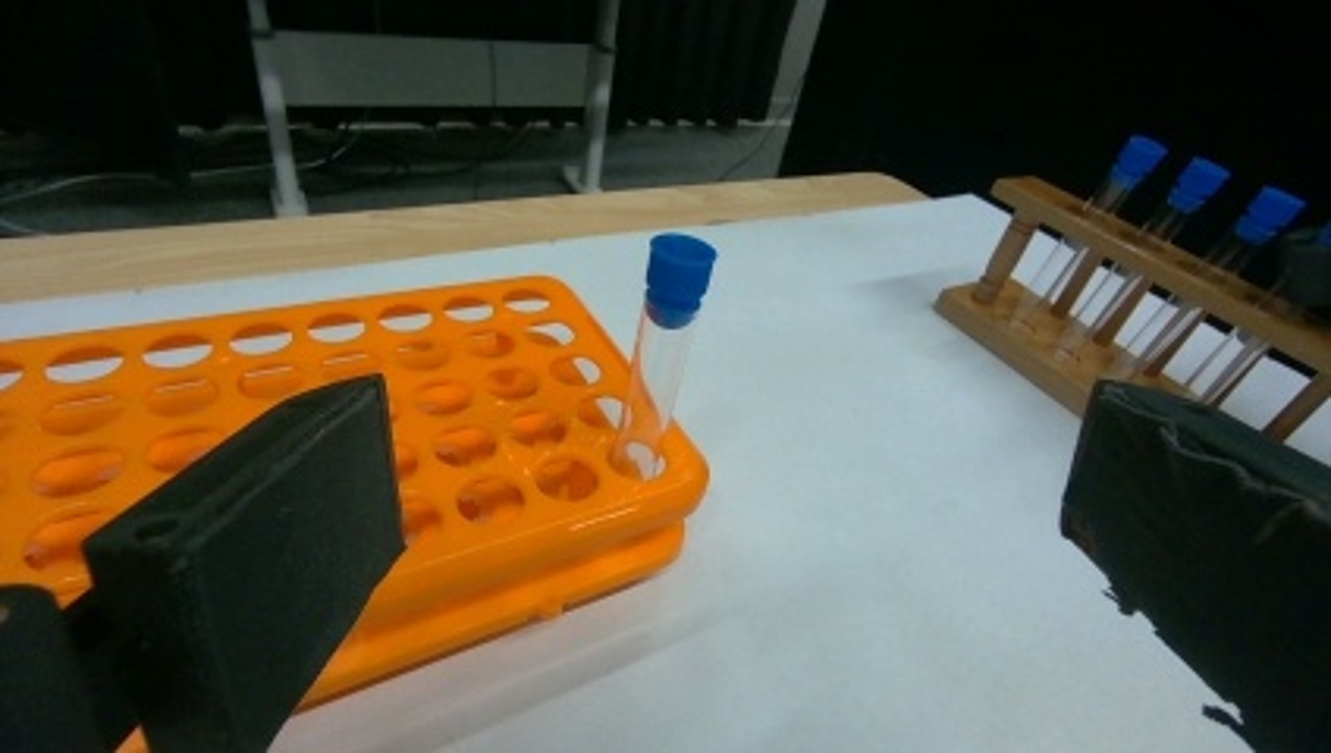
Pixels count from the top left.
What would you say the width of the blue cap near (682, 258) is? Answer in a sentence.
Side to side, the width of the blue cap near (682, 258) is about 0.6 in.
